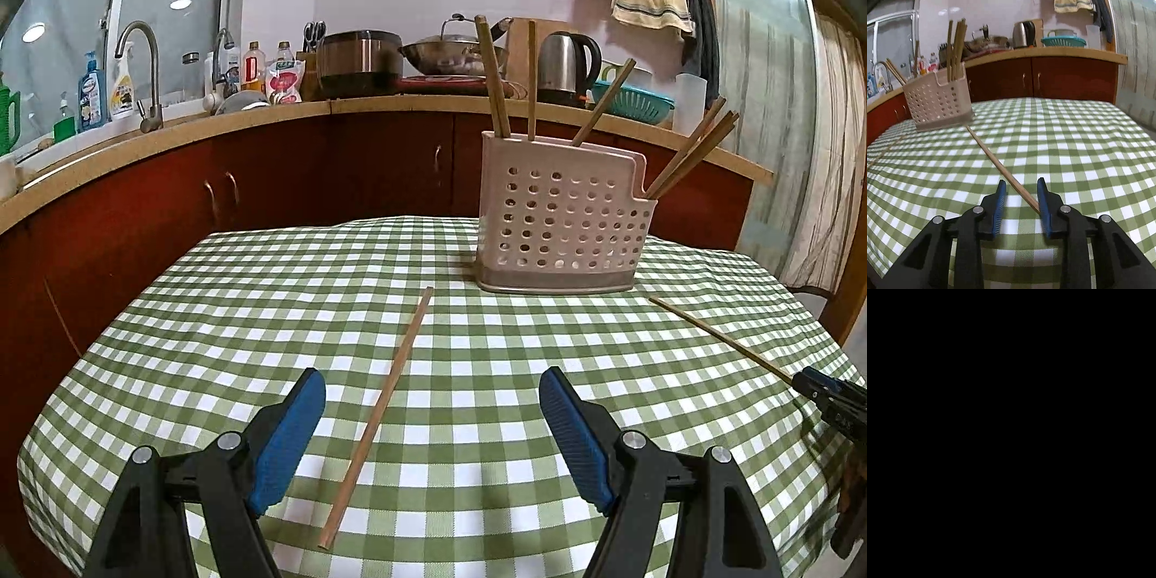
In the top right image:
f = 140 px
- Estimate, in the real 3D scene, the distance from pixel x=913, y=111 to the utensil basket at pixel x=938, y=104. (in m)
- Around 0.095 meters.
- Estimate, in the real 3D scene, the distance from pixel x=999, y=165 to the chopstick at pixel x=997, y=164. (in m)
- Around 0.004 meters.
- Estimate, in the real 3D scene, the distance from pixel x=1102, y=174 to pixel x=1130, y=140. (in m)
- Around 0.123 meters.
